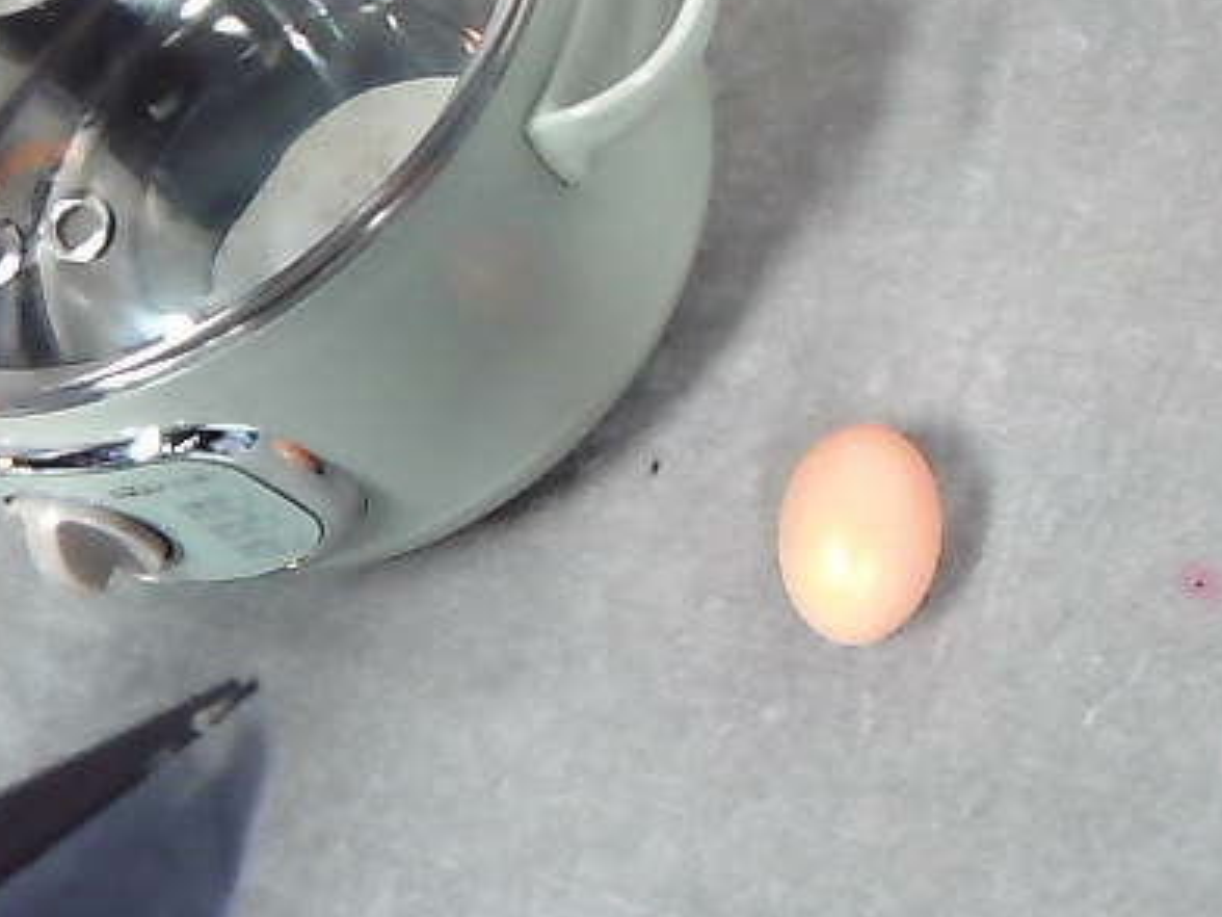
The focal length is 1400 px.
the egg, width 4.3 cm
What's the depth to the egg? 35.3 cm
